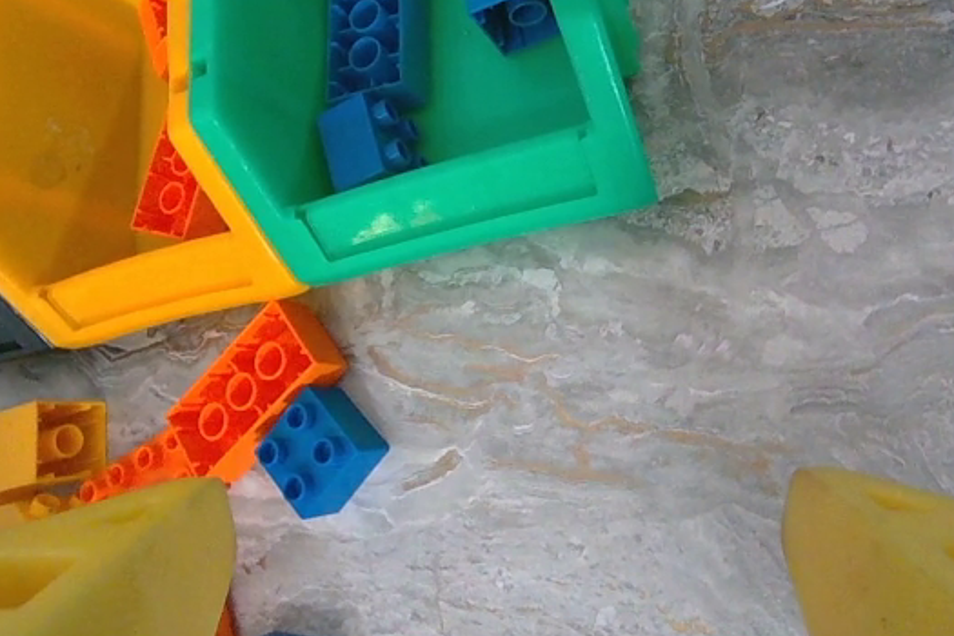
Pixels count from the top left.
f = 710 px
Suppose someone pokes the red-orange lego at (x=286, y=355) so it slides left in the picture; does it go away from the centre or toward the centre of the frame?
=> away from the centre
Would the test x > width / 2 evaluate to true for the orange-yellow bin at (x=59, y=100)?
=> no
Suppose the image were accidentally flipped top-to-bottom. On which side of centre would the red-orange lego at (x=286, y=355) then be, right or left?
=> left
